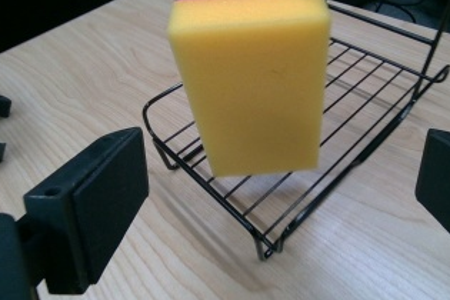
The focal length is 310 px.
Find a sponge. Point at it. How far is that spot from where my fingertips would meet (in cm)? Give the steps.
Where the fingertips would meet: at (281, 149), depth ≈ 11.2 cm
Sponge: at (249, 35), depth ≈ 13.0 cm
Ahead = object depth - fingertip depth = 13.0 - 11.2 = 1.8 cm
Right of the fingertips ≈ -1.2 cm
Down from the fingertips ≈ -4.7 cm
Total distance = √(ahead² + right² + down²) = √(1.8² + (-1.2)² + (-4.7)²) = 5.2 cm
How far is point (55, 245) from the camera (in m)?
0.063
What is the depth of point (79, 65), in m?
0.384
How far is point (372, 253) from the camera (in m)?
0.199
